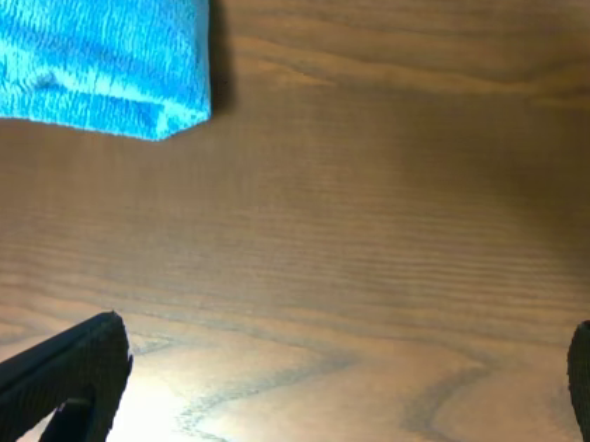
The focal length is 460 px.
Tool tip moves 17 centimeters along its heading. Still short of the blue cloth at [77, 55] afterwards?
A: Yes B: No
=> A
Which vertical adjustment, up or down in the camera picture, aims the jaws straight at the blue cloth?
A: down B: up
=> B
gripper to the blue cloth: go left or go right?
A: right B: left
=> B
